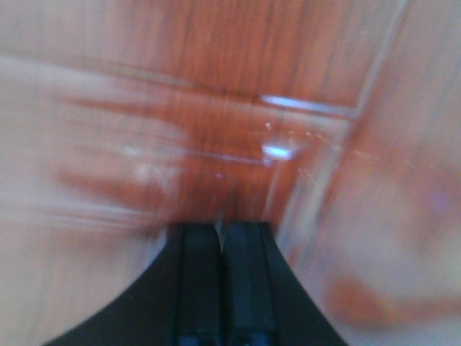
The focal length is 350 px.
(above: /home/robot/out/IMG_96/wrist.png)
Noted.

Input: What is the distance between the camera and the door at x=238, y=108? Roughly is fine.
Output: 0.10 m
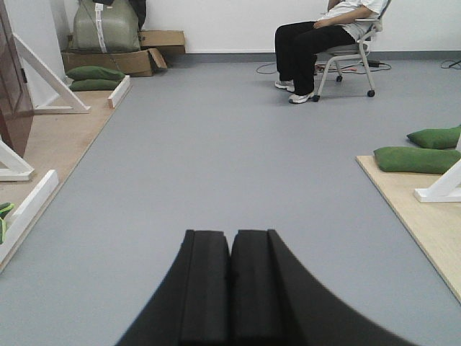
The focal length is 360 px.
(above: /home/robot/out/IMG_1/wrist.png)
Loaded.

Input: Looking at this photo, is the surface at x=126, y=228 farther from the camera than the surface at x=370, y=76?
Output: Nope
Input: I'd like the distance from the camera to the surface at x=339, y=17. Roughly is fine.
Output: 2.71 m
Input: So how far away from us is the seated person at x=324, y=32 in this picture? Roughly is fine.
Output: 2.67 m
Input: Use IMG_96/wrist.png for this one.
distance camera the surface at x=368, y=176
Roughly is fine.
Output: 0.11 m
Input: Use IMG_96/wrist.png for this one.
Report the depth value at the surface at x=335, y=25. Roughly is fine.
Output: 0.09 m
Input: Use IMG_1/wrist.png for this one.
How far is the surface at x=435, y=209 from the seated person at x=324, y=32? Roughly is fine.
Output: 1.60 m
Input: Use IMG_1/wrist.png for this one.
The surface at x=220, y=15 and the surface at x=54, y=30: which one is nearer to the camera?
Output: The surface at x=54, y=30
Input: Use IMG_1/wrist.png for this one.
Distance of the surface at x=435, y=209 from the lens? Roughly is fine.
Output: 1.61 m
